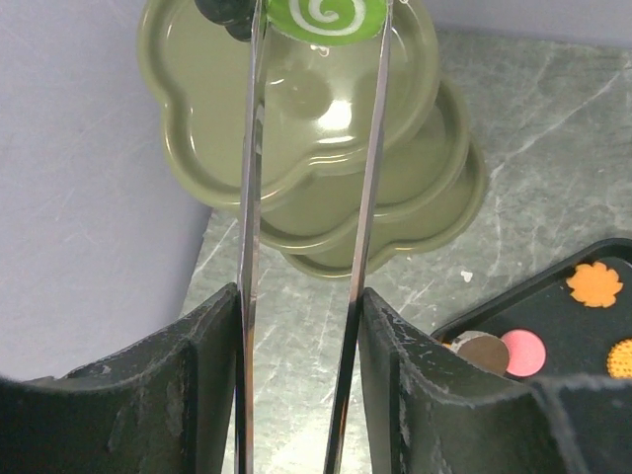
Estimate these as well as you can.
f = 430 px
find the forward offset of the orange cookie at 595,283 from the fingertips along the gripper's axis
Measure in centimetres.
14.1
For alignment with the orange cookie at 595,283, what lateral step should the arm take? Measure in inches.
10.4 to the right
